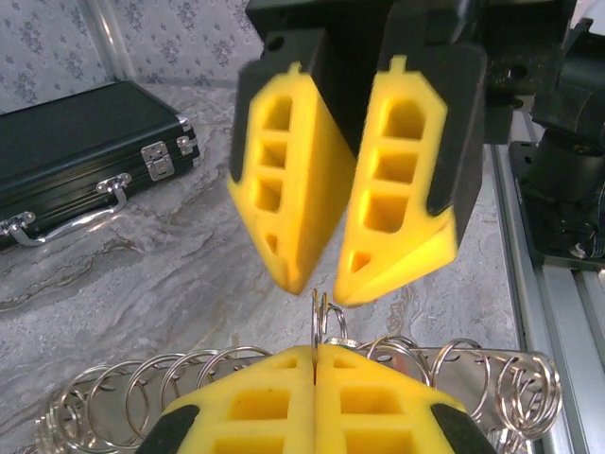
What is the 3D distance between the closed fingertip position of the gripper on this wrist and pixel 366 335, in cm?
18.9

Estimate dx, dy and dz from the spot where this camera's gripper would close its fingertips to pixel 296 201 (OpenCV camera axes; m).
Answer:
(-0.004, -0.042, 0.013)

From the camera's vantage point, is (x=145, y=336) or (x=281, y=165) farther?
(x=145, y=336)

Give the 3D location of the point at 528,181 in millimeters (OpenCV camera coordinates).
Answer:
(223, -47, 369)

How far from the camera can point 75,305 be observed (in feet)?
1.012

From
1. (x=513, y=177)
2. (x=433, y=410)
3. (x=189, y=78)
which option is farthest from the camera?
(x=189, y=78)

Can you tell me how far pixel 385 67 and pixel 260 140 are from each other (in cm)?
4.1

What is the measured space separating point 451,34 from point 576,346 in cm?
26.4

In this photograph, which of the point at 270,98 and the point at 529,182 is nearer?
the point at 270,98

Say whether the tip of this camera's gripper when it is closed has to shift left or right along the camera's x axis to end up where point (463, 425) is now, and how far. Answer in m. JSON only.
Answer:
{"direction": "right", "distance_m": 0.023}

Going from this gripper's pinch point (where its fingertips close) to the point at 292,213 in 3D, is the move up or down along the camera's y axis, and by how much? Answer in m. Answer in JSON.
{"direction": "up", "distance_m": 0.039}

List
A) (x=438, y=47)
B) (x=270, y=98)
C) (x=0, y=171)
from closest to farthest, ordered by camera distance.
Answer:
1. (x=438, y=47)
2. (x=270, y=98)
3. (x=0, y=171)

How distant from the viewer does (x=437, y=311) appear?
28.5 centimetres

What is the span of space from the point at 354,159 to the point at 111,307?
10.23 inches

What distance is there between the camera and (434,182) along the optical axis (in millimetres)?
87

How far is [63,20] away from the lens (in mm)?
669

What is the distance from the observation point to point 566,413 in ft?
0.739

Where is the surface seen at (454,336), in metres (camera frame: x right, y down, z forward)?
(0.107, 0.079, 0.268)

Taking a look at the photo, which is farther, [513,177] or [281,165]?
[513,177]

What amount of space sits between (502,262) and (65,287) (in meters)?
0.382

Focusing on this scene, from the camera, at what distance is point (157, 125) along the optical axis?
1.323 feet

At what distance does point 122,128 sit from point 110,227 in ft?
0.366

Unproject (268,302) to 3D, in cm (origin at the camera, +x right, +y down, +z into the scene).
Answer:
(-3.1, 6.0, 30.1)

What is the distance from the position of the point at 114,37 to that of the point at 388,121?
848 millimetres

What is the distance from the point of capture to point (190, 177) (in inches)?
17.55

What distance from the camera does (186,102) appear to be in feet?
2.028

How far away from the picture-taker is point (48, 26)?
645 millimetres
